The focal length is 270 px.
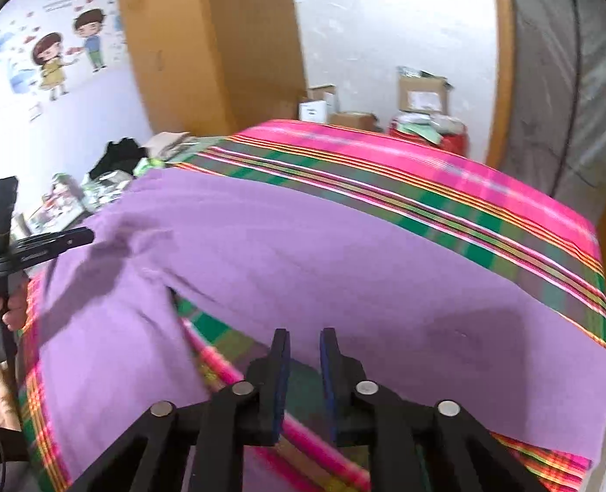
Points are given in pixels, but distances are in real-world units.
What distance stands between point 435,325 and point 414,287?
0.038 meters

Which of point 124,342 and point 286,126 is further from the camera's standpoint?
point 286,126

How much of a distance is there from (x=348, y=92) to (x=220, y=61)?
0.654 meters

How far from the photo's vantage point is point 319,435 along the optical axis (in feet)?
0.449

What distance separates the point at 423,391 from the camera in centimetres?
14.5

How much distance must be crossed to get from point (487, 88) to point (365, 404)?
1.234 m

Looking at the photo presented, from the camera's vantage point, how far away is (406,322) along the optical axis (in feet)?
0.603

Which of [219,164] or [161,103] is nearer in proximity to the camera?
[219,164]

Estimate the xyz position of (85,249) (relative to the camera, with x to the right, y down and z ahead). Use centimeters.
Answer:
(-35.0, -0.2, 32.5)

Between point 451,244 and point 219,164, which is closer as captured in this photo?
point 451,244

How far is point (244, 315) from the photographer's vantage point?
0.212 m

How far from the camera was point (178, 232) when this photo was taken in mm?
297

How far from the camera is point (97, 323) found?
218mm

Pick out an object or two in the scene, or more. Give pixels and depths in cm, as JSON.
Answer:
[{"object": "garment", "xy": [309, 257], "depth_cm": 24.6}]

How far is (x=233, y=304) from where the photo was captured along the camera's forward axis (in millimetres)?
221

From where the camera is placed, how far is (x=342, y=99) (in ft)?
4.026

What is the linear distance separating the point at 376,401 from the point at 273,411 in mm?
30

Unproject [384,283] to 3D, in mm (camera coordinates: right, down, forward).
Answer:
(68, 31, 213)
